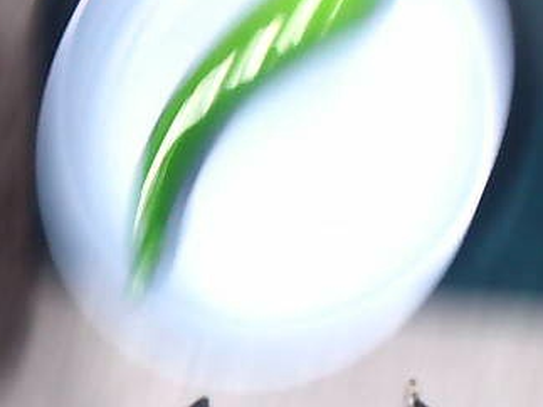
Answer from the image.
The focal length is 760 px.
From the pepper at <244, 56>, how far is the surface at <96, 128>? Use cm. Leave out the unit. 8.3
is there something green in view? Yes, there's a long, curved, shiny green item.
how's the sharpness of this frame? It's heavily blurred, looks like motion blur.
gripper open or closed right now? It looks open, with two dark tips apart at the bottom edge.
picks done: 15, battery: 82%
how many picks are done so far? 15 picks
